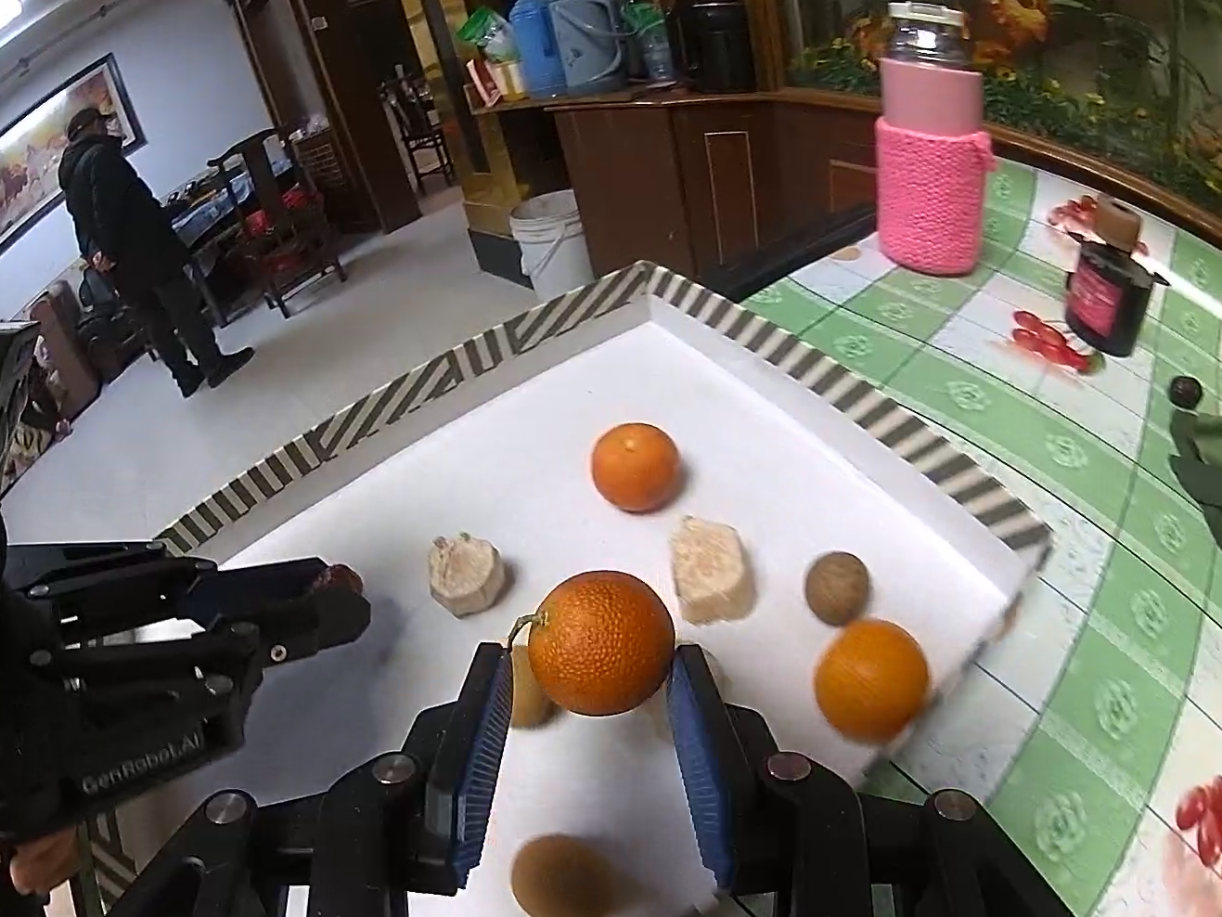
(1) Before I do anything, I need to know how wide the small orange seen at (635, 462) is. Measure in cm. A rough figure will do.
Solution: Around 3 centimetres, I'd say.
(2) Does the beige cut chunk seen at (712, 575) fit in 1 centimetre of space side to side?
Solution: Nope
(3) Judging from the image, how far is the small orange seen at (635, 462) from the beige cut chunk seen at (712, 575)? Measure in cm. A rough figure will do.
Solution: approx 5 centimetres
(4) What's the z-distance of the small orange seen at (635, 462) from the camera? Measure in cm. A rough figure will do.
Solution: Depth: 20 centimetres.
